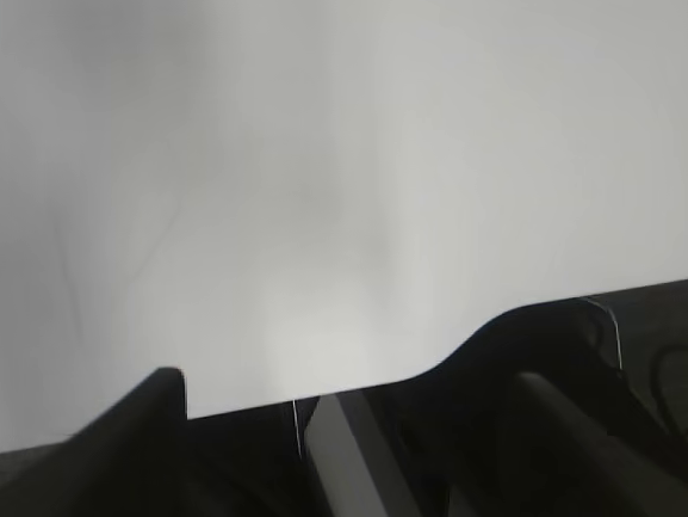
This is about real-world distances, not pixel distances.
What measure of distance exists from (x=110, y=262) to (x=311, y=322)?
0.08 meters

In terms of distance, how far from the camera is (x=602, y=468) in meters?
0.09

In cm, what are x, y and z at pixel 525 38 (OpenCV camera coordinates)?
(7.5, -9.1, 24.4)

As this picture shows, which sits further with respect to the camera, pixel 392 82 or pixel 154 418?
pixel 392 82

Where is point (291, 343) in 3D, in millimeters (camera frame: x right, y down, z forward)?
(-21, 35, 240)

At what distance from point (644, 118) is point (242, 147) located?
0.17m

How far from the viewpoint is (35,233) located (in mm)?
220

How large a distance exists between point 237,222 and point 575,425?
16.2 cm

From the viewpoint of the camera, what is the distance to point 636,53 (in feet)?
0.83

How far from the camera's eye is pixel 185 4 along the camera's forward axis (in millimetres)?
221

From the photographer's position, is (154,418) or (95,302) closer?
(154,418)

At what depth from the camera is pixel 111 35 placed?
0.22 m

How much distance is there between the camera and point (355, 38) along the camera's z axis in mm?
233

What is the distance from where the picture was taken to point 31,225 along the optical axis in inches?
8.66

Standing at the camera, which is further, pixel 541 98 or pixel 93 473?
pixel 541 98

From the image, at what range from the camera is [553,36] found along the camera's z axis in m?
0.25

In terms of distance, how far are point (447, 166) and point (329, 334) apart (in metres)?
0.09

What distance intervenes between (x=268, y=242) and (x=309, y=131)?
1.86 inches

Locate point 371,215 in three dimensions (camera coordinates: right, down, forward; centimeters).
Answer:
(1.1, -1.8, 24.0)

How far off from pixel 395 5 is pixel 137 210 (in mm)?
130

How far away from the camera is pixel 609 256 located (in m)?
0.26
